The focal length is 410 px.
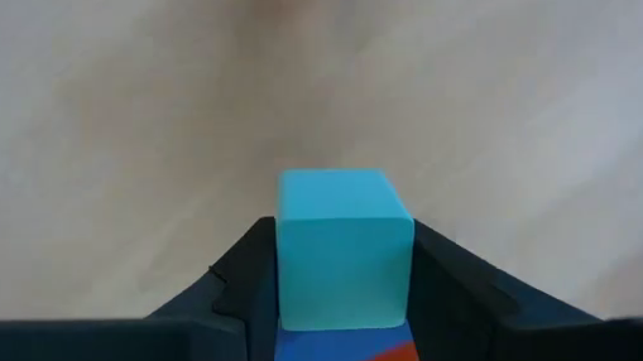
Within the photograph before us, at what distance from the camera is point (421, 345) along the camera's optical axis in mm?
87

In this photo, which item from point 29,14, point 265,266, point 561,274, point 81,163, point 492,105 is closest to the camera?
point 265,266

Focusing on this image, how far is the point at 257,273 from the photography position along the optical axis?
75mm

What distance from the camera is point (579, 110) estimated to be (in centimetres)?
16.9

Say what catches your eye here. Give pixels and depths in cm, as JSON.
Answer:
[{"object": "mint green block", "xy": [341, 249], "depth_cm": 8.9}]

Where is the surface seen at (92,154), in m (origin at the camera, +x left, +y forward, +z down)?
(0.084, 0.144, -0.009)

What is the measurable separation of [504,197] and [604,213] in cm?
4.7

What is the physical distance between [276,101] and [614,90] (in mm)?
136

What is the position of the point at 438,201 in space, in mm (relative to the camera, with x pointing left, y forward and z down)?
(-50, 179, 9)

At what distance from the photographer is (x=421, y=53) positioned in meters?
0.158

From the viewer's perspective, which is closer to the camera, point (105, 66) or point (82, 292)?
point (105, 66)

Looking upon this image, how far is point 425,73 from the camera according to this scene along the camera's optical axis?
0.528ft

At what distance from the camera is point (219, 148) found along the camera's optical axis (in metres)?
0.159

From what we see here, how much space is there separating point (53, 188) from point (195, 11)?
0.271 ft

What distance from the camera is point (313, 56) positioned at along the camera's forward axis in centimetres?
15.8

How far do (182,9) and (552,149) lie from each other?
0.154 m

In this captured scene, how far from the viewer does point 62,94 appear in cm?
13.3

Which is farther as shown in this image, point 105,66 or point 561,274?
point 561,274
